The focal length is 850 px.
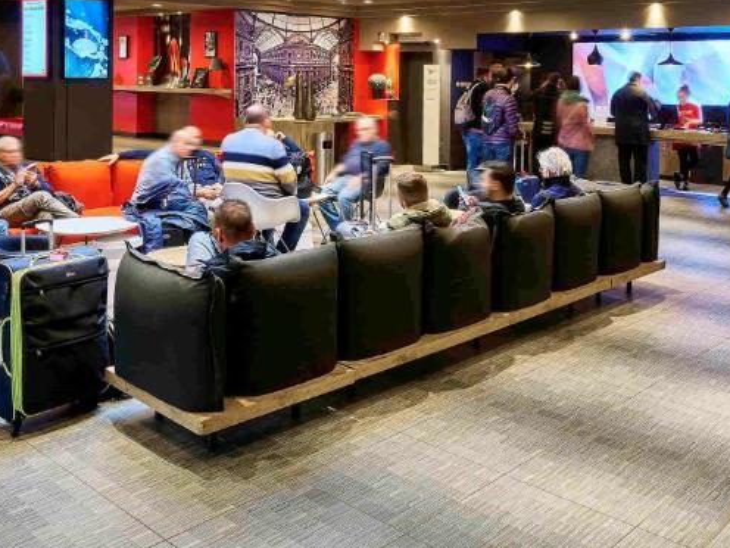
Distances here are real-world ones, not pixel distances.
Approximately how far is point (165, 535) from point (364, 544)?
0.76 m

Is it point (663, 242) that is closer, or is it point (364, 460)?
point (364, 460)

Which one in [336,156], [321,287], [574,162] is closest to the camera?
[321,287]

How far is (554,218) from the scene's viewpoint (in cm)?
586

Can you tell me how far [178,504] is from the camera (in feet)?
11.9

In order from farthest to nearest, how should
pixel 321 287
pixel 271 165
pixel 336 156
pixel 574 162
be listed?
pixel 336 156 → pixel 574 162 → pixel 271 165 → pixel 321 287

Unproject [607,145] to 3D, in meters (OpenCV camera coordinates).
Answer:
(4.01, -2.15, 13.89)

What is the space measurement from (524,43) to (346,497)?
1376 cm

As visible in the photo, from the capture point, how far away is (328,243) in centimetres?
440

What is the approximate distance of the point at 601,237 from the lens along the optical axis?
6503mm

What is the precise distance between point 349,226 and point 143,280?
201 cm

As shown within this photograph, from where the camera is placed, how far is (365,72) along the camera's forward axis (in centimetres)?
1766

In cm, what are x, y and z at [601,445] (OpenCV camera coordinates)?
(114, 80, 423)

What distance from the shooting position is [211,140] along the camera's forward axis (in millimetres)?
17496

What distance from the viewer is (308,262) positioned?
4.10 meters

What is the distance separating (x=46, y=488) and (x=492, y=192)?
10.4 feet

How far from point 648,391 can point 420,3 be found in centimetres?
1214

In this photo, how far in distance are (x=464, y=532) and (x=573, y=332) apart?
114 inches

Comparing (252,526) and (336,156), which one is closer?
(252,526)

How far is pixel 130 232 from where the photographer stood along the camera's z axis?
6.75 m

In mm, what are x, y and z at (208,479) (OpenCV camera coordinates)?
(-679, 871, 3841)

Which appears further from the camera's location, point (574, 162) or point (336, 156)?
point (336, 156)

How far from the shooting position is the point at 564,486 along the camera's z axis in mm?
3816
